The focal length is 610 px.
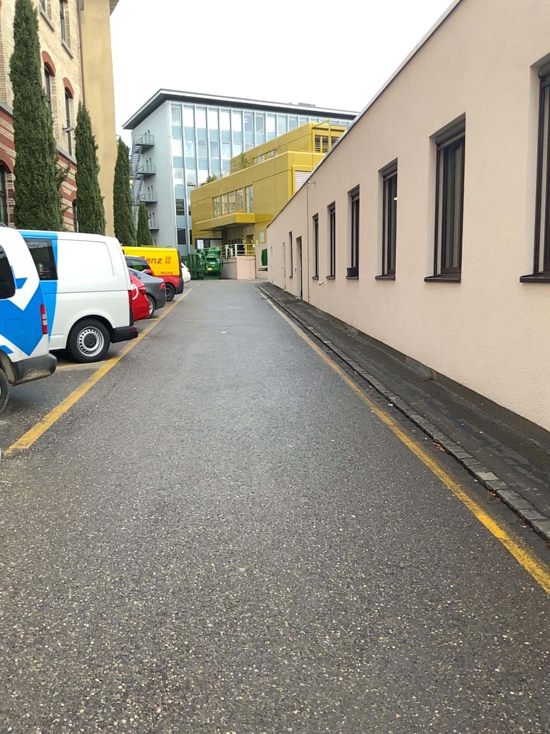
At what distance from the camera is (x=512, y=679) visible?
2.29 meters

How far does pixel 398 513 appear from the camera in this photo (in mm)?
3746

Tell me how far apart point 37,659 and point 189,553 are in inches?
38.3

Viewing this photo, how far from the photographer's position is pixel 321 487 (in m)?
4.09

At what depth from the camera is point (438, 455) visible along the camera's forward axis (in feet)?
15.8

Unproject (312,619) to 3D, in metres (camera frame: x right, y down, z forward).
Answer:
(0.17, 1.13, 2.64)

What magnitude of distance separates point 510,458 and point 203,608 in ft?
9.54

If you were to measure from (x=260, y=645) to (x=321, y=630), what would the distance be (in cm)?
27

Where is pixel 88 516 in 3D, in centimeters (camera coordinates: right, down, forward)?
(-110, 93, 362)

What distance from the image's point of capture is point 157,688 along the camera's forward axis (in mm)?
2227

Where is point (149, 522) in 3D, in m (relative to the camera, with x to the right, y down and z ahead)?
(-0.73, 0.95, 3.56)

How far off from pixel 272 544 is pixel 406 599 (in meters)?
0.80

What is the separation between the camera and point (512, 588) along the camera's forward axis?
293 centimetres

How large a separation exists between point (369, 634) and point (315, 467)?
1922 millimetres

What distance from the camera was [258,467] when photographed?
4434 millimetres

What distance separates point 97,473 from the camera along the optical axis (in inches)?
169

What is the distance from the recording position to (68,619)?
2.62 meters

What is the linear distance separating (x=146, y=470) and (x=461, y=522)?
85.3 inches
